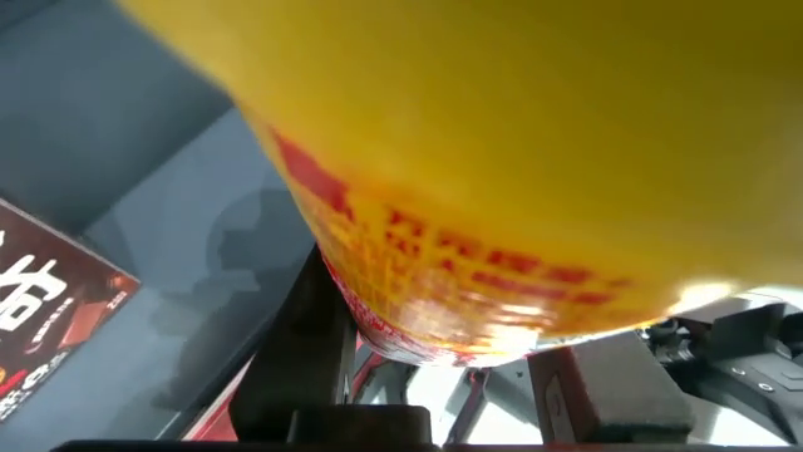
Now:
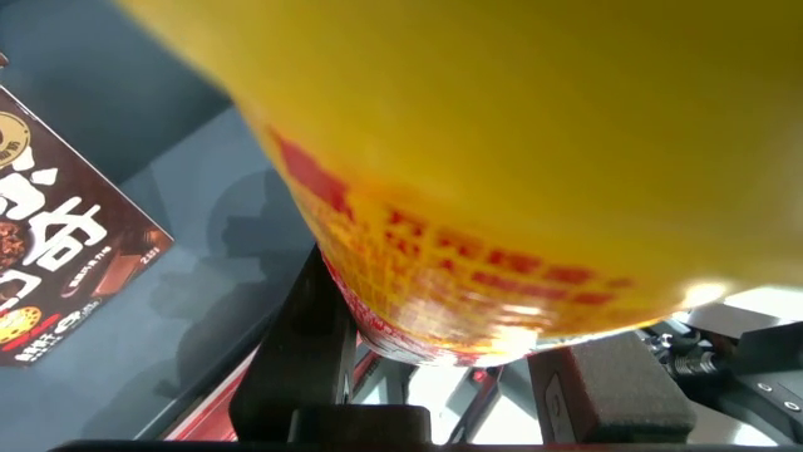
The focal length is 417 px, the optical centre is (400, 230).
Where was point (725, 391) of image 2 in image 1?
[703, 377]
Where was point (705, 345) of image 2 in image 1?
[683, 333]
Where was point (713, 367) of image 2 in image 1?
[690, 354]
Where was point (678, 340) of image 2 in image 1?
[657, 330]
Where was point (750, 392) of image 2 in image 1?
[726, 376]
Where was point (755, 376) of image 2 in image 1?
[729, 360]
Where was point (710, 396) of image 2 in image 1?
[690, 382]
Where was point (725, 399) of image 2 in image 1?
[703, 385]
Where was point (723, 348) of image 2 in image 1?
[699, 335]
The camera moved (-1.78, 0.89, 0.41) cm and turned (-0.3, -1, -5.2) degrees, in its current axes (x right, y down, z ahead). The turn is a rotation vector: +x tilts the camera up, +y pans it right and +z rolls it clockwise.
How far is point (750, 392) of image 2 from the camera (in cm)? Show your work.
Match in image 1: (726, 376)
Lens distortion: small
With the camera's turn undone = (726, 376) rotated by (0.3, 1, 5.2) degrees = (722, 405)
Disparity in x = 722 − 750 = -28 px
Pixels from centre = 722 − 400 = 322 px
Depth = (focal length × move right − pixels from centre × move ahead) / disparity = (417 × (-1.78) − 322 × 0.41) / (-28) = (-742.26 − 132.02) / (-28) = -874.28 / (-28) = 31.2 cm
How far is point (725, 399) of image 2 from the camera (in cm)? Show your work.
Match in image 1: (703, 385)
Lens distortion: small
With the camera's turn undone = (703, 385) rotated by (0.3, 1, 5.2) degrees = (698, 412)
Disparity in x = 698 − 725 = -27 px
Pixels from centre = 698 − 400 = 298 px
Depth = (focal length × move right − pixels from centre × move ahead) / disparity = (417 × (-1.78) − 298 × 0.41) / (-27) = (-742.26 − 122.18) / (-27) = -864.44 / (-27) = 32.0 cm
